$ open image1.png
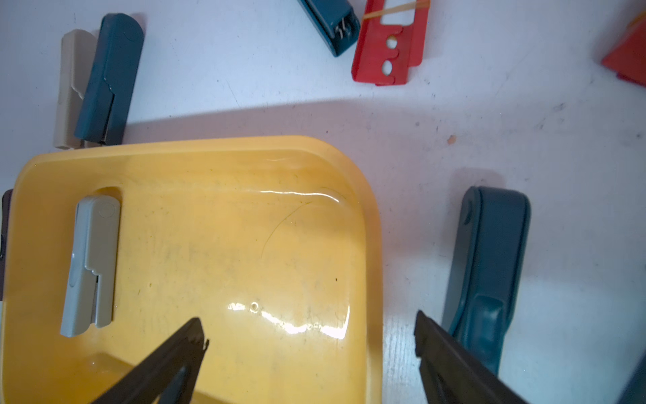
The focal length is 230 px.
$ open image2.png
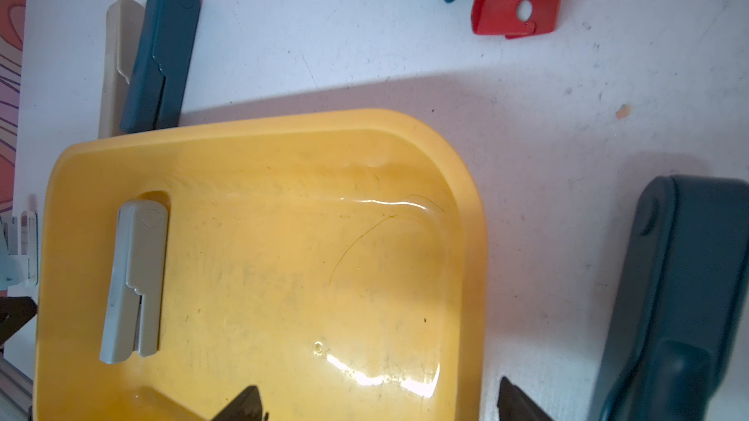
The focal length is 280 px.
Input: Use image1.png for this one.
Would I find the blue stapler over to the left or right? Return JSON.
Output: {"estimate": "left"}
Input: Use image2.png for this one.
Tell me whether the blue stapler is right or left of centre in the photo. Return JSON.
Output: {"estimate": "left"}
